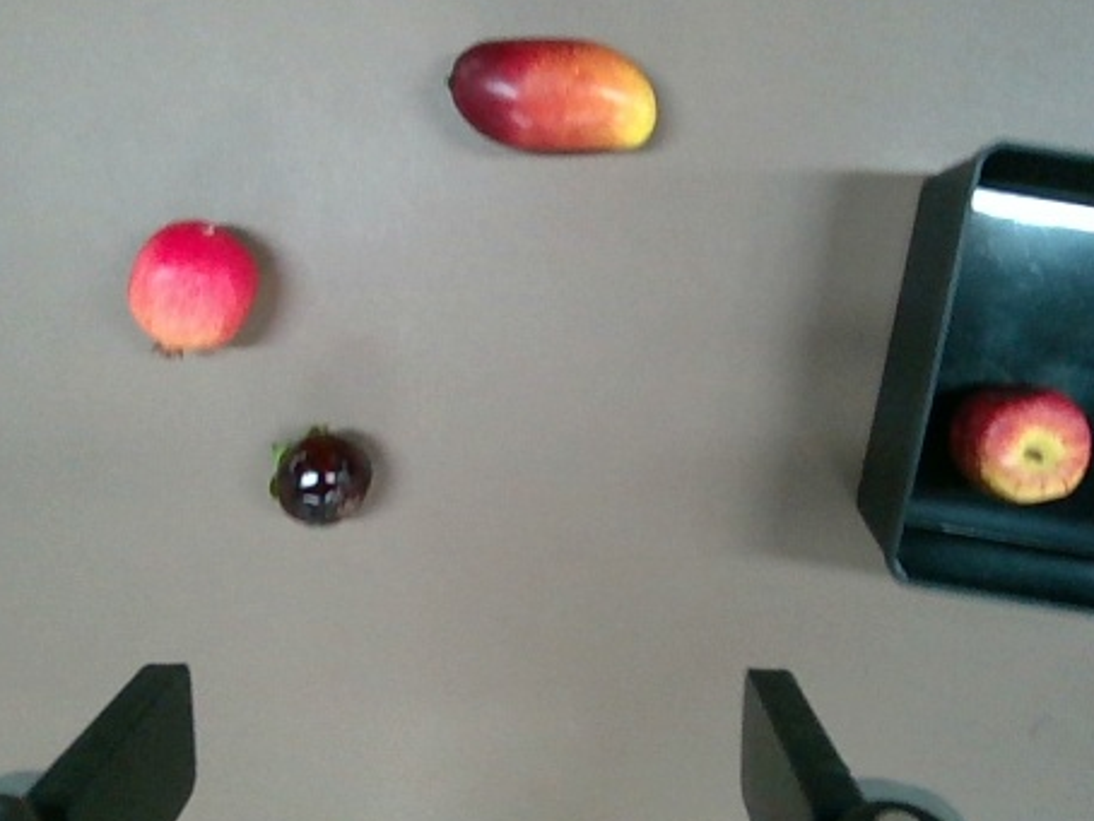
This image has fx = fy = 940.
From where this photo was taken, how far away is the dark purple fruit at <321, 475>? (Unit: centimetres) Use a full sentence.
From where the picture was taken, the dark purple fruit at <321, 475> is about 57.9 centimetres away.
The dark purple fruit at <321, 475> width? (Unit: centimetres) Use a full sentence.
The real-world width of the dark purple fruit at <321, 475> is close to 5.9 centimetres.
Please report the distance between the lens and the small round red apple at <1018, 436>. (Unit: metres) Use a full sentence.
In camera coordinates, the small round red apple at <1018, 436> has a depth of 0.525 metres.
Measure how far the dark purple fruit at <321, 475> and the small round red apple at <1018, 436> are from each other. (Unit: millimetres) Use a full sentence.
As the crow flies, the dark purple fruit at <321, 475> to the small round red apple at <1018, 436> is 409 millimetres.
